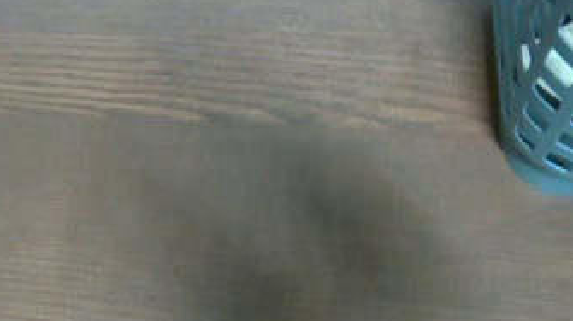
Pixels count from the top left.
- the depth at the surface at (159, 245)? [inches] No need to be exact. Don't use digits.
- fourteen inches
- Camera-to-surface at (113, 185) range? [inches] No need to be exact. Don't use digits.
- fifteen inches
- From this vantage point, how far off is the surface at (233, 272)? [inches] No need to be exact. Don't use digits.
- fourteen inches
- Compare the surface at (199, 320) with the surface at (426, 45): which one is closer to the camera?
- the surface at (199, 320)
- Distance of the surface at (233, 272) relative to the surface at (426, 45)? [inches] No need to be exact. Don't use digits.
- nine inches
- Range to the surface at (529, 164)? [inches] No need to be exact. Don't use digits.
- fifteen inches
